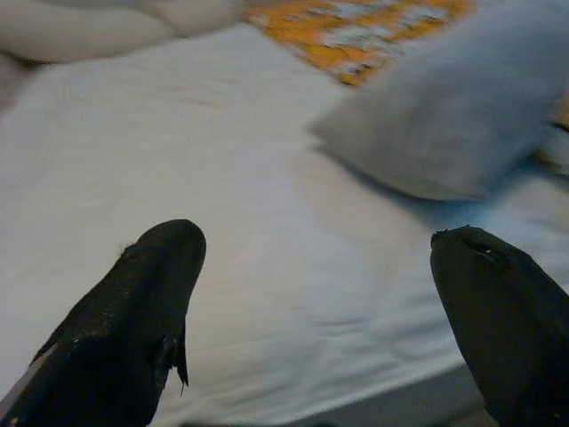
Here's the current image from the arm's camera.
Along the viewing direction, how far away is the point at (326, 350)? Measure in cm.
36.5 cm

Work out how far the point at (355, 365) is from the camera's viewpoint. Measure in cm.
36.2 cm

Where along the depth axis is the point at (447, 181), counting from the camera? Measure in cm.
35.4 cm

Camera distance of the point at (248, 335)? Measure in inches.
14.3 in

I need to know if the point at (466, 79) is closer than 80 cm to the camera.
yes

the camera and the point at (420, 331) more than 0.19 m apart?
yes

